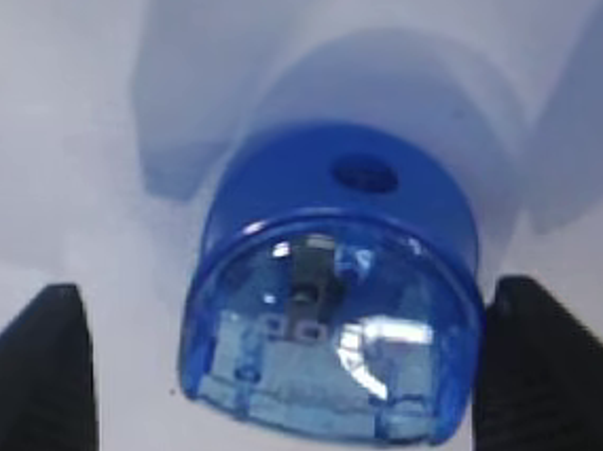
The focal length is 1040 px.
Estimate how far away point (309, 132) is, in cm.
12.8
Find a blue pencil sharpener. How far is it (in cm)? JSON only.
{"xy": [333, 308], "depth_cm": 12.0}
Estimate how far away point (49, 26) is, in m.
0.125
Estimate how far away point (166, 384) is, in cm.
15.7
